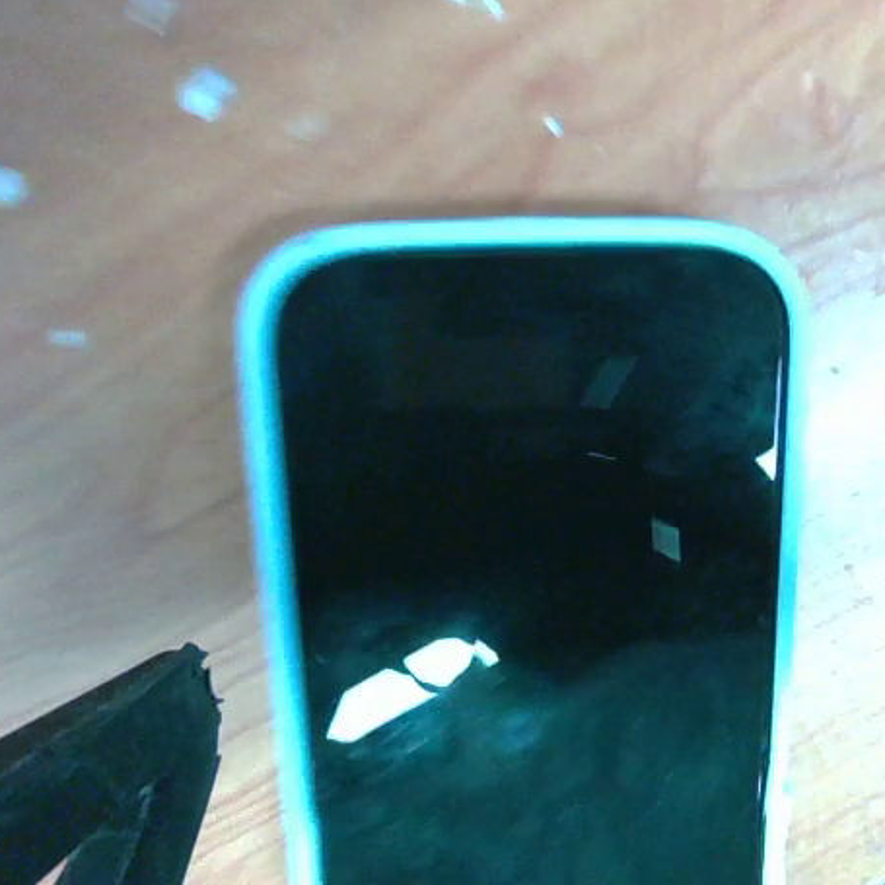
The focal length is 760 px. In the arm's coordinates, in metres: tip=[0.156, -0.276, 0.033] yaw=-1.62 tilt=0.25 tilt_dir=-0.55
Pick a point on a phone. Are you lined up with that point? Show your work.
Phone: at (522, 426)
Spot straight below the gripper: (550, 618)
Error right in the image ≈ -0.004 m
Error up in the image ≈ 0.031 m
Image right, in the arm's axes = (cos(yaw), sin(yaw)) = (cos(-1.62), sin(-1.62)) = (-0.049, -0.999)
Image up, in the arm's axes = (-sin(yaw), cos(yaw)) = (0.999, -0.049)
Move = error right × image right + error up × image up = -0.004 × (-0.049, -0.999) + 0.031 × (0.999, -0.049) = (0.031, 0.002) m
Goal = tip + move = (0.156, -0.276) + (0.031, 0.002) = (0.187, -0.274) m
Distance to move = √(0.031² + 0.002²) = 0.031 m
Lined up (within 0.02 m)? 0.031 ≥ 0.02, so no
